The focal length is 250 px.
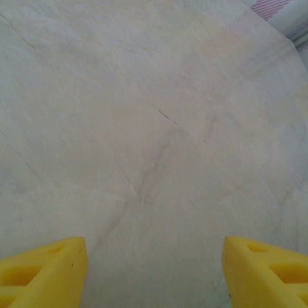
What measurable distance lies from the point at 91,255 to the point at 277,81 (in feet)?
1.338

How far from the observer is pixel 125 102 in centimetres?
15.8

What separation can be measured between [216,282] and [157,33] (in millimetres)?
196

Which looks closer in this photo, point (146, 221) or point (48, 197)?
point (48, 197)

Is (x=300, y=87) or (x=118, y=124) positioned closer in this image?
(x=118, y=124)

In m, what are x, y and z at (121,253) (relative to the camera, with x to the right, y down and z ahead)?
(-0.015, 0.047, 0.118)

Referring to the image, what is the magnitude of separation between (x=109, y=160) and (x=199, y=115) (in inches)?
4.12

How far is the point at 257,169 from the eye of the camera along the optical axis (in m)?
0.243

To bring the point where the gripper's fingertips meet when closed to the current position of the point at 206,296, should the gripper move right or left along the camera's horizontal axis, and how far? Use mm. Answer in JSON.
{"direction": "right", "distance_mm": 30}

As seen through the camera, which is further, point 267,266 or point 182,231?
point 182,231

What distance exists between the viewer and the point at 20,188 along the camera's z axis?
100 millimetres

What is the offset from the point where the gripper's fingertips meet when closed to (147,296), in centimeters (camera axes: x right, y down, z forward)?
(-0.3, 3.2, 2.6)

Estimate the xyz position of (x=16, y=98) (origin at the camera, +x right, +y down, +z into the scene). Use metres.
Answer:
(-0.062, -0.025, 0.113)

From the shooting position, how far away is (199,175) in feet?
0.589

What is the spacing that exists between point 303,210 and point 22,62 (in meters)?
0.301

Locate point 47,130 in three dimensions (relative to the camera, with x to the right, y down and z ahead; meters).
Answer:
(-0.050, -0.011, 0.117)

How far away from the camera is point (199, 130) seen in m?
0.203

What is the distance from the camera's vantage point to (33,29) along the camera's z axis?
0.133m

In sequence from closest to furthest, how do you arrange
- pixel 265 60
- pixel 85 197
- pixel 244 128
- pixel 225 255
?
1. pixel 225 255
2. pixel 85 197
3. pixel 244 128
4. pixel 265 60

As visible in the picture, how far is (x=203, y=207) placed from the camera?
169 millimetres

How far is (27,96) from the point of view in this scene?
117mm

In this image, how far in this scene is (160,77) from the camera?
0.635ft

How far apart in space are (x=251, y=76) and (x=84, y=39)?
0.252 meters

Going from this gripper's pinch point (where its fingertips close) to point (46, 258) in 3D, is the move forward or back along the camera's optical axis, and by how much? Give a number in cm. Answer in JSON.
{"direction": "back", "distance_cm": 2.0}

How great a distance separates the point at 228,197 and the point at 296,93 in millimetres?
377

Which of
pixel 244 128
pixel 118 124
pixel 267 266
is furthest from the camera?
pixel 244 128

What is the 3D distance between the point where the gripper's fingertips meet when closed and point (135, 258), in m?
0.034
